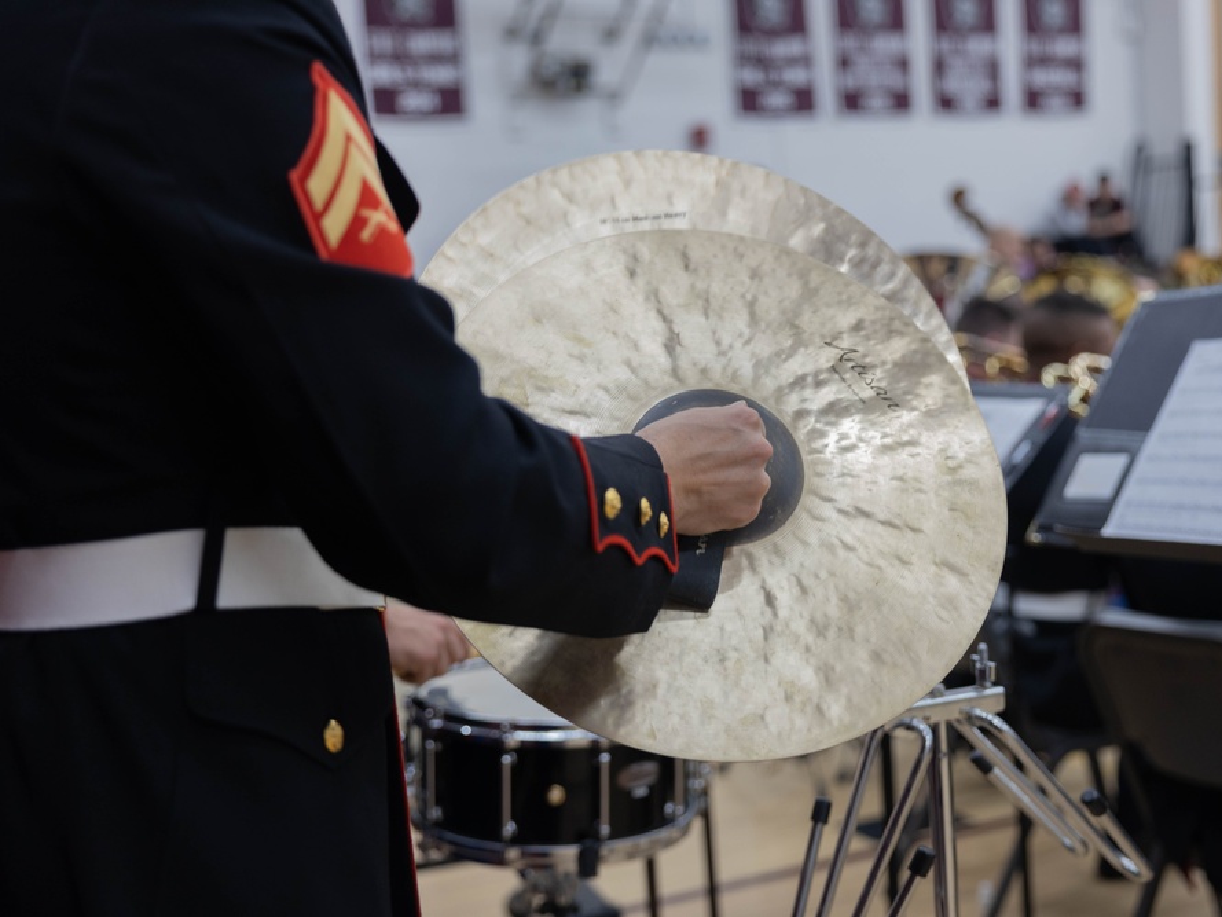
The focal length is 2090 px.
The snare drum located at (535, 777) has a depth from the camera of 2.5 m.
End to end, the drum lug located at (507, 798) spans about 0.1 m.
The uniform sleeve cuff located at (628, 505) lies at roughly 1.6 m from the camera.
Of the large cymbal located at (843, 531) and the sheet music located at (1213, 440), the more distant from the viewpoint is the sheet music.
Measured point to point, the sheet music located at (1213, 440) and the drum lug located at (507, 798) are 0.9 m apart.
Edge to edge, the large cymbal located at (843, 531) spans 0.5 m.
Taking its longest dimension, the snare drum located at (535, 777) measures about 0.3 m.
